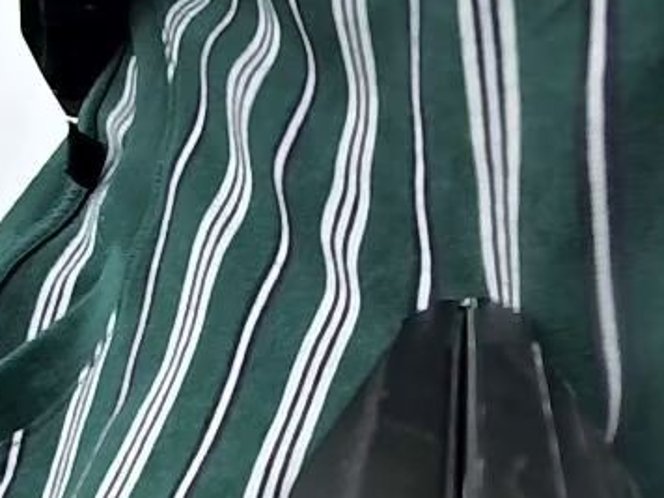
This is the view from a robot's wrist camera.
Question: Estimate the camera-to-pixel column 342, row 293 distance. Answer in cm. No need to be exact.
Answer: around 11 cm

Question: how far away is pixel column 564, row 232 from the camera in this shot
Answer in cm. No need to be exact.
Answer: around 8 cm

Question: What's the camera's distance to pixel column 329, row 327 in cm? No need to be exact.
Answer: around 11 cm

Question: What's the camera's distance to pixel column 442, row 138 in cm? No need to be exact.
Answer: around 10 cm

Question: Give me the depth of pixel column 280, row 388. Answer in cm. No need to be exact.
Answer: around 11 cm

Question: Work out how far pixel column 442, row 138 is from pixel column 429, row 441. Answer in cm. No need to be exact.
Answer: around 6 cm

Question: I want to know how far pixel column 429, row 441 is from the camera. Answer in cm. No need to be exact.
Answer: around 6 cm

